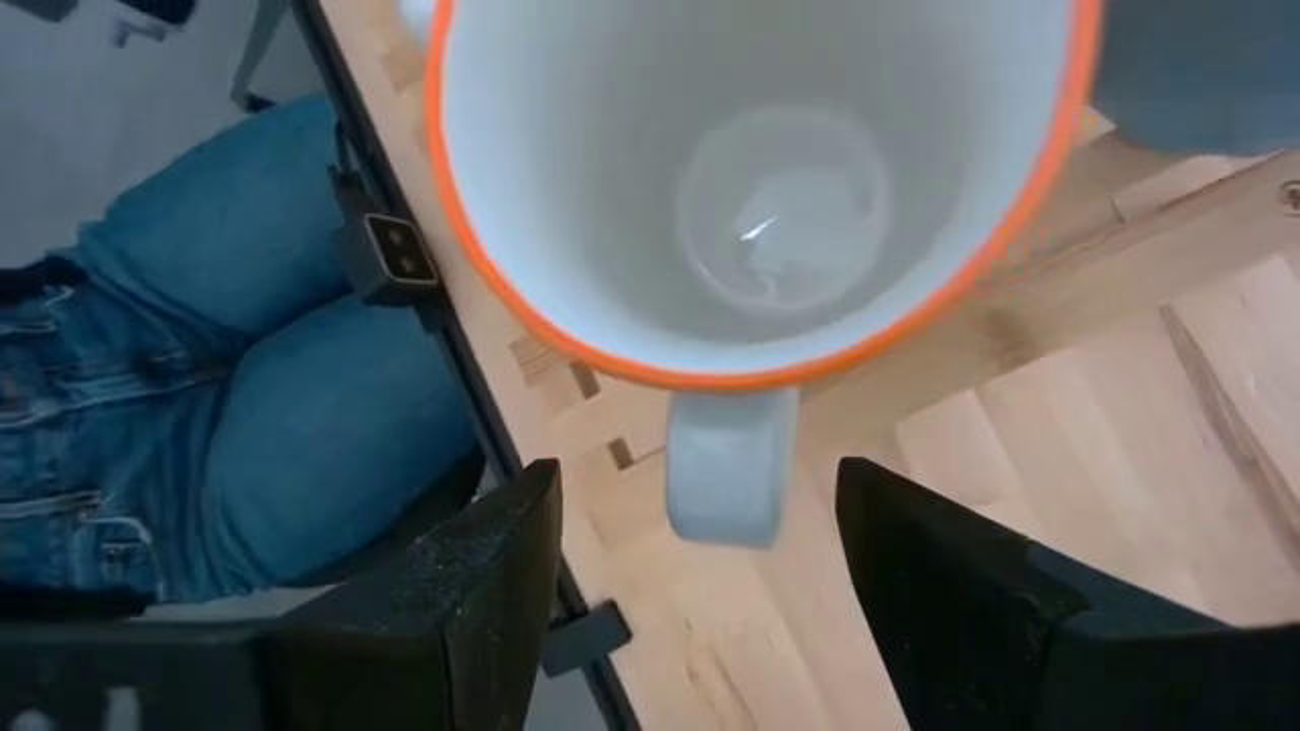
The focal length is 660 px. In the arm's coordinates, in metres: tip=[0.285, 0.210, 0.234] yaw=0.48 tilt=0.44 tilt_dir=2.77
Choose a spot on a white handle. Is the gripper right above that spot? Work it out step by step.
White handle: pixel (728, 429)
Where the gripper would land: (708, 480)
Error right in the picture ≈ 0.006 m
Error up in the picture ≈ 0.011 m
Picture right, in the arm's axes = (cos(yaw), sin(yaw)) = (cos(0.48), sin(0.48)) = (0.887, 0.462)
Picture up, in the arm's axes = (-sin(yaw), cos(yaw)) = (-0.462, 0.887)
Move = error right × picture right + error up × picture up = 0.006 × (0.887, 0.462) + 0.011 × (-0.462, 0.887) = (0.000, 0.013) m
Target = tip + move = (0.285, 0.210) + (0.000, 0.013) = (0.285, 0.223) m
Distance to move = √(0.000² + 0.013²) = 0.013 m
Lined up (within 0.02 m)? 0.013 < 0.02, so yes
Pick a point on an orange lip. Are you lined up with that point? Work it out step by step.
Orange lip: pixel (630, 368)
Where the gripper would land: (708, 480)
Error right in the picture ≈ -0.005 m
Error up in the picture ≈ 0.019 m
Picture right, in the arm's axes = (cos(yaw), sin(yaw)) = (cos(0.48), sin(0.48)) = (0.887, 0.462)
Picture up, in the arm's axes = (-sin(yaw), cos(yaw)) = (-0.462, 0.887)
Move = error right × picture right + error up × picture up = -0.005 × (0.887, 0.462) + 0.019 × (-0.462, 0.887) = (-0.013, 0.015) m
Target = tip + move = (0.285, 0.210) + (-0.013, 0.015) = (0.272, 0.225) m
Distance to move = √((-0.013)² + 0.015²) = 0.01985 m
Lined up (within 0.02 m)? 0.01985 < 0.02, so yes
